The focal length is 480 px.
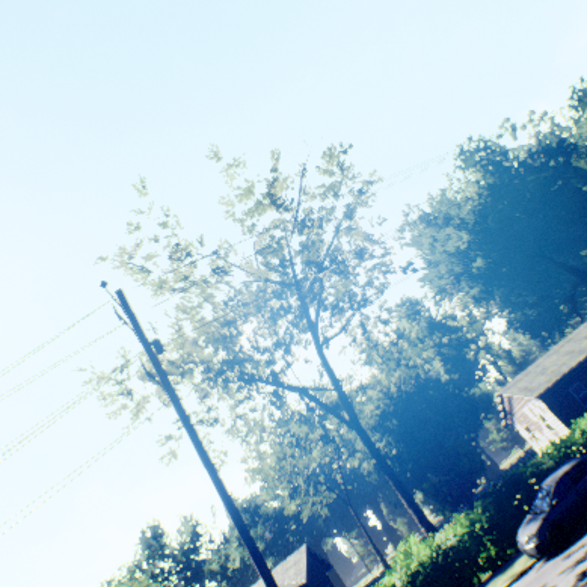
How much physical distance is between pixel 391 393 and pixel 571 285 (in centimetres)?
3298

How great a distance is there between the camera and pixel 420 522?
24421mm

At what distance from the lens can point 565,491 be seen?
55.1ft

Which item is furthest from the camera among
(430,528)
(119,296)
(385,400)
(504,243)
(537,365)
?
(504,243)

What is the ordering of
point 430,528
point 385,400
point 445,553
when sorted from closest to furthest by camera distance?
point 445,553 < point 430,528 < point 385,400

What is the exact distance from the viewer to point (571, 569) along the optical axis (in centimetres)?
1364

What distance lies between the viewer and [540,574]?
15408mm

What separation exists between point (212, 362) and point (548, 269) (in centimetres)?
5989

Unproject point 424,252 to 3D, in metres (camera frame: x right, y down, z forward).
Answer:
(18.38, -5.86, 66.69)

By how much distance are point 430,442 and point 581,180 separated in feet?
178

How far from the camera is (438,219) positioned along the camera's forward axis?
6653cm

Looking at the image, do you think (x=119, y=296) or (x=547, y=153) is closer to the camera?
(x=119, y=296)

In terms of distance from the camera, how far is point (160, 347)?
40.2 feet

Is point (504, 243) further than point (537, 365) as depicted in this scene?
Yes

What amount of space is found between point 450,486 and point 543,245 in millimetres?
31534

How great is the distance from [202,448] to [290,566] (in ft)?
101

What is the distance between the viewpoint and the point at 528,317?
69538 mm

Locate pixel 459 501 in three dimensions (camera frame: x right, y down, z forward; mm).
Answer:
(19792, 24579, 58406)

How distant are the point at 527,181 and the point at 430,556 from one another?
161 feet

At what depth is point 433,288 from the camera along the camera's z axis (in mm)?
64415

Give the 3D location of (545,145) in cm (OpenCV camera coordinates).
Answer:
(3373, -1991, 6245)

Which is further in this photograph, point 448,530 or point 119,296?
point 448,530

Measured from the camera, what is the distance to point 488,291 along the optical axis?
5830 cm
